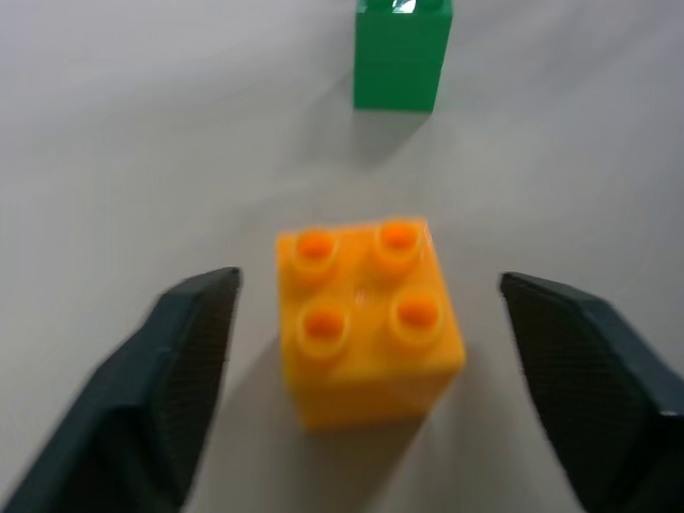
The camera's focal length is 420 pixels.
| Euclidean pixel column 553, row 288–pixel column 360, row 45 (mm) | 104 |
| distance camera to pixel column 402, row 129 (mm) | 158 |
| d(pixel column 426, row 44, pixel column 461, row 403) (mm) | 114 |
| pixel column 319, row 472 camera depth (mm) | 94 |
